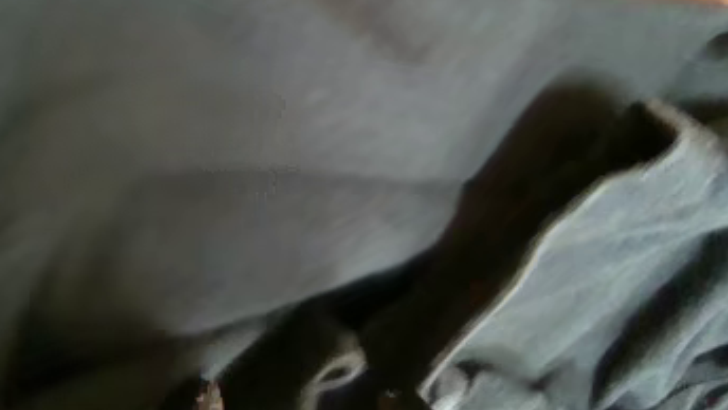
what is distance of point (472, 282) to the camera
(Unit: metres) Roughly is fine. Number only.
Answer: 0.15
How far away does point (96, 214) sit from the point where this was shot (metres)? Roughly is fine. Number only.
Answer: 0.10
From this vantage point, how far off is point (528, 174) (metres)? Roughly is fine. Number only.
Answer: 0.15
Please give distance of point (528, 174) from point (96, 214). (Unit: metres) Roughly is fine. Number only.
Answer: 0.09
